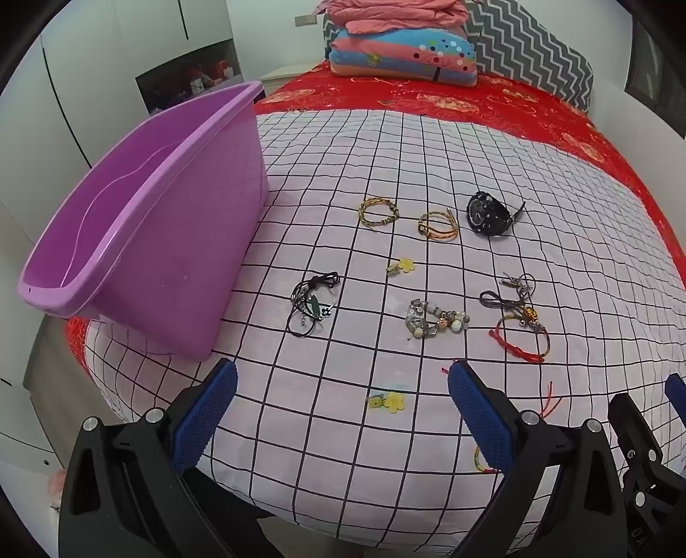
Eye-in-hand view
Compare the depth of pixel (224, 388) and pixel (466, 491); which is closer to the camera?
A. pixel (466, 491)
B. pixel (224, 388)
B
Estimate how far from the lens pixel (523, 315) is.
A. 7.4 cm
B. 11.2 cm
C. 25.7 cm
D. 17.0 cm
C
what is distance between pixel (466, 491) and pixel (150, 287)
A. 32.2 cm
B. 133.3 cm
C. 65.5 cm
D. 271.3 cm
A
how far is it pixel (416, 276) to pixel (326, 101)
A. 46.8 cm
B. 71.5 cm
B
Give me the depth of pixel (416, 276).
A. 42.7 cm
B. 60.2 cm
C. 30.3 cm
C
Camera distance of pixel (326, 101)?
A. 99.0 cm
B. 69.2 cm
C. 141.5 cm
B
Which one is more distant from the lens: pixel (150, 287) or pixel (491, 143)?
A. pixel (150, 287)
B. pixel (491, 143)
B
I want to know how far pixel (523, 315) is from pixel (224, 388).
A. 30.8 cm
B. 53.1 cm
A
